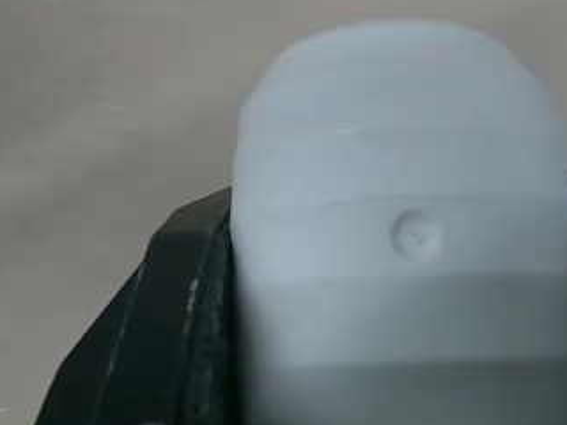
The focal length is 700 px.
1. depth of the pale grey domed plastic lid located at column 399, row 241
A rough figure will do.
Depth: 3 inches.
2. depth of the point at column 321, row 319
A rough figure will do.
Depth: 3 inches.
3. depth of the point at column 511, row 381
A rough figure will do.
Depth: 3 inches.
